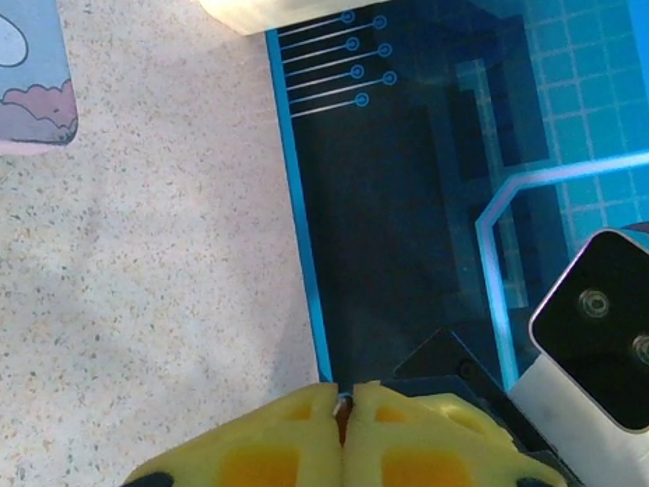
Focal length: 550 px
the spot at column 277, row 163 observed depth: 0.617 meters
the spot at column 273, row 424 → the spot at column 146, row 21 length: 0.400 meters
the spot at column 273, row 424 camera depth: 0.077 meters
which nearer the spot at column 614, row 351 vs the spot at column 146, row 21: the spot at column 614, row 351
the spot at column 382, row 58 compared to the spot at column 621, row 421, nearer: the spot at column 621, row 421
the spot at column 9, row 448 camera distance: 0.247 meters
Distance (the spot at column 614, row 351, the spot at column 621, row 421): 0.018 meters
